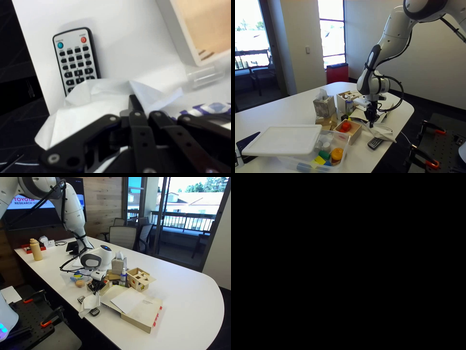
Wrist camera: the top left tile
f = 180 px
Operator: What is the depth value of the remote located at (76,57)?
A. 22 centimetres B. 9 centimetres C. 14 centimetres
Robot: A
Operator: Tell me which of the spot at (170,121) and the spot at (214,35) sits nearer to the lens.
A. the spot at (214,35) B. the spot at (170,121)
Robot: B
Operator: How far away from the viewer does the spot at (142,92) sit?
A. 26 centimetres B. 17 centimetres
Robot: B
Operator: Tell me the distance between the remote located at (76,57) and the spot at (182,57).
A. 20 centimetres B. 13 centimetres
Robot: B
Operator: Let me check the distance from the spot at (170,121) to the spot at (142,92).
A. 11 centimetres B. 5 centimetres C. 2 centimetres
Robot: B
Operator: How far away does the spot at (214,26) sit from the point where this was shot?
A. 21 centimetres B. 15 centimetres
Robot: A
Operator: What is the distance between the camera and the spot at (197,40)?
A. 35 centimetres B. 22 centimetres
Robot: B
